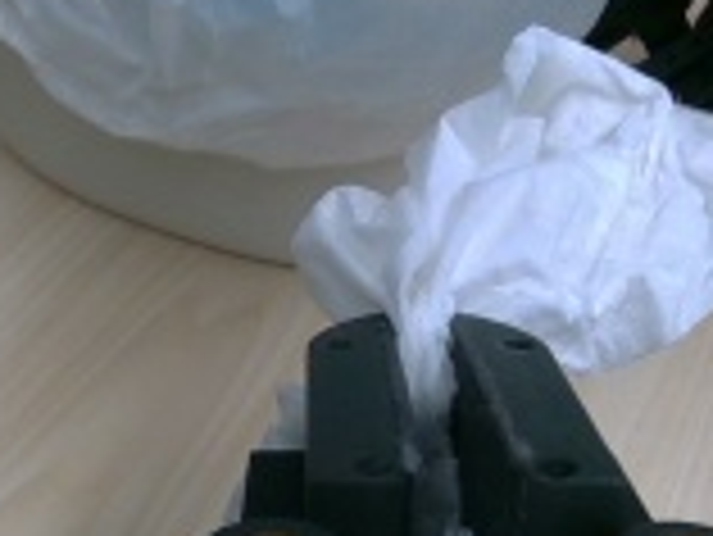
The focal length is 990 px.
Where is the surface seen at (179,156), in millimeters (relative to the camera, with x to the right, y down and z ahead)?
(-56, -34, 309)

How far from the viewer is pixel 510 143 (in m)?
0.146

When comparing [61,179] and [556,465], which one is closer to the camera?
[556,465]

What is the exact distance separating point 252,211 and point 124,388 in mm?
70

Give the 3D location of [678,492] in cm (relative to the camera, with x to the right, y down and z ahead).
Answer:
(10.6, 7.5, 32.3)

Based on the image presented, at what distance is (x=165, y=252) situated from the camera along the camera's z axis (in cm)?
34.3

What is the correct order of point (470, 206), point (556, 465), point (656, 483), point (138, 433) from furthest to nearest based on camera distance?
point (656, 483), point (138, 433), point (470, 206), point (556, 465)

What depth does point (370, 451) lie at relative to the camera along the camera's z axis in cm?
8.1

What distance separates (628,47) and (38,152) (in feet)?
0.801

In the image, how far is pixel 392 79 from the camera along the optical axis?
0.771 feet

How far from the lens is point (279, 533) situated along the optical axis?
0.072m

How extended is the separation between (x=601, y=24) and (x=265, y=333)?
0.540 feet

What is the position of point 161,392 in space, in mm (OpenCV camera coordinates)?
(-63, 40, 312)

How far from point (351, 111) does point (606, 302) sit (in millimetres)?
114

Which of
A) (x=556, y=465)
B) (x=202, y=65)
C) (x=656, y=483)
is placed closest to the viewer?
(x=556, y=465)

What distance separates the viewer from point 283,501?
86 mm

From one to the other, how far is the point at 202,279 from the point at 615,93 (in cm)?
21.3

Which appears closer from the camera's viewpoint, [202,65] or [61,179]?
[202,65]

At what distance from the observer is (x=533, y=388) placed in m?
0.093

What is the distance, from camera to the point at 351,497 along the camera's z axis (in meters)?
0.077

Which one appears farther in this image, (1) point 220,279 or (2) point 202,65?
(1) point 220,279

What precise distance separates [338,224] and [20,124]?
226 mm

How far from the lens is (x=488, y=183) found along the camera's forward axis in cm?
13.7
